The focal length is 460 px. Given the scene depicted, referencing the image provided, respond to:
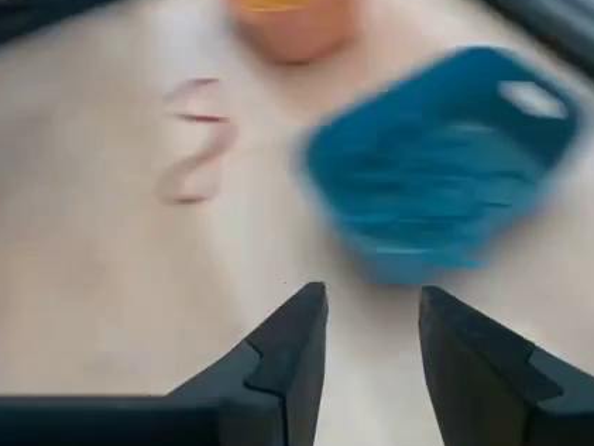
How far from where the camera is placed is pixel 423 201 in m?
0.29

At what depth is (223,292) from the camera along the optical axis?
292mm

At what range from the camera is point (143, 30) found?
0.49 m

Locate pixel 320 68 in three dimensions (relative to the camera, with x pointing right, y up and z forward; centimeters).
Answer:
(2.1, 13.3, 39.4)

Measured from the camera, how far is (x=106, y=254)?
0.33 metres

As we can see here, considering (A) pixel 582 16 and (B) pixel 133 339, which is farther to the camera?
(A) pixel 582 16

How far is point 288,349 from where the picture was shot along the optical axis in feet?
0.24

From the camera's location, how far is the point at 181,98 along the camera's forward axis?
0.41 meters

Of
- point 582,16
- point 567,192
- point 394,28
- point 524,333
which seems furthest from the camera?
point 394,28

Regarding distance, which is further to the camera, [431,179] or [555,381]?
[431,179]

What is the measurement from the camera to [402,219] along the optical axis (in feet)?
0.93

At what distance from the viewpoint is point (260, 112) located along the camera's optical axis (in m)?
0.38

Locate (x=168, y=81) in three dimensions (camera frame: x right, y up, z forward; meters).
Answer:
(-0.117, 0.130, 0.431)

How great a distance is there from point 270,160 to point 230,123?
0.06 meters

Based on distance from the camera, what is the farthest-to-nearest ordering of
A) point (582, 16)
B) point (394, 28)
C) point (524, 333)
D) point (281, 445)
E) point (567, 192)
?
1. point (394, 28)
2. point (582, 16)
3. point (567, 192)
4. point (524, 333)
5. point (281, 445)

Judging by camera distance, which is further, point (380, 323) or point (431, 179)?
point (431, 179)

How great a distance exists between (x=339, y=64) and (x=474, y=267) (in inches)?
8.66

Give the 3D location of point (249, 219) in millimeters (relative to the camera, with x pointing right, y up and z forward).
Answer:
(-32, 2, 320)

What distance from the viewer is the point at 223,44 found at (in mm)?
445

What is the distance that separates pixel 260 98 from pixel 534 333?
0.903ft

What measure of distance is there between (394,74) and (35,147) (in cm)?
31.5

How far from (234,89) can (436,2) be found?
0.20m

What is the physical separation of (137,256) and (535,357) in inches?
11.58
